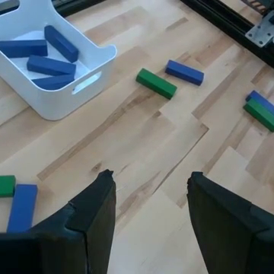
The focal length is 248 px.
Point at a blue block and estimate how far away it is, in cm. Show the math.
Location: (21, 207)
Opposite edges: (12, 206), (33, 210)
Apparent span = √((33 - 12)² + (210 - 206)²) = 21 px
Physical span ≈ 2.5 cm
Distance from the camera = focal length × physical span / apparent span = 248 × 2.5 / 21 = 29.5 cm
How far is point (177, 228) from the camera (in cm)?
33.7
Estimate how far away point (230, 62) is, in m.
0.545
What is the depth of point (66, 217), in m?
0.065
